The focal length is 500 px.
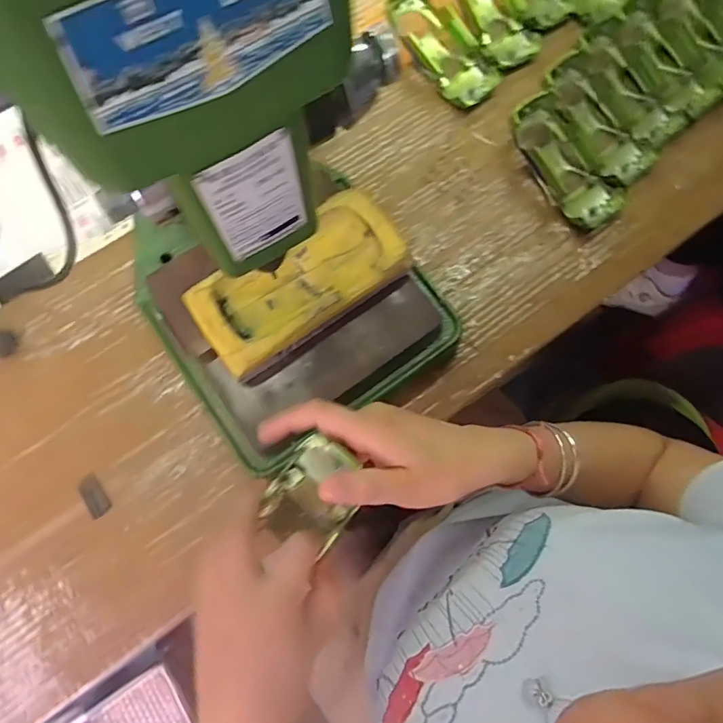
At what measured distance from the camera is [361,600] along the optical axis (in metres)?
0.549

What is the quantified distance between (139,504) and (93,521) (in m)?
0.037

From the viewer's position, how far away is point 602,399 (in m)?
0.982

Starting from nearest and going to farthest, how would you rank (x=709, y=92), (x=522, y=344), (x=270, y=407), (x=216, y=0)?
(x=216, y=0), (x=270, y=407), (x=522, y=344), (x=709, y=92)

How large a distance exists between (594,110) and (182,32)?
1.613ft

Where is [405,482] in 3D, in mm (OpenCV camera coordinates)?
(26, 71, 291)

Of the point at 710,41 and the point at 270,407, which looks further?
the point at 710,41

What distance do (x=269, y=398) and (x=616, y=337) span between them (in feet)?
3.336

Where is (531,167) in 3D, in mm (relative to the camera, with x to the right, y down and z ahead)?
(165, -188, 484)

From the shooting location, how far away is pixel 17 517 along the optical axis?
405 millimetres

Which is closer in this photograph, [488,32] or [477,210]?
[477,210]

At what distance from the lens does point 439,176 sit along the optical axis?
491 mm

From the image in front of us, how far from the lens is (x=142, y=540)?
405 mm

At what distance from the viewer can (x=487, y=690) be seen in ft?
0.874

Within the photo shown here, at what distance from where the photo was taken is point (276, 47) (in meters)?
0.141

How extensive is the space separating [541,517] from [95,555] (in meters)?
0.344

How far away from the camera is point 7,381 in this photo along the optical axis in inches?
17.15

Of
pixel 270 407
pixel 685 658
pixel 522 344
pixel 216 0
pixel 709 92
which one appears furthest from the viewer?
pixel 709 92

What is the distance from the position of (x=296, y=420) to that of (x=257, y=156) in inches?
6.59

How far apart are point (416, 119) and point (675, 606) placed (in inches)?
17.96

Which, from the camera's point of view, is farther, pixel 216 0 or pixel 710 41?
pixel 710 41

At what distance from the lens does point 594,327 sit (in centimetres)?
117.9

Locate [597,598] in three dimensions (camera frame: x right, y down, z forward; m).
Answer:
(0.126, 0.127, 0.267)
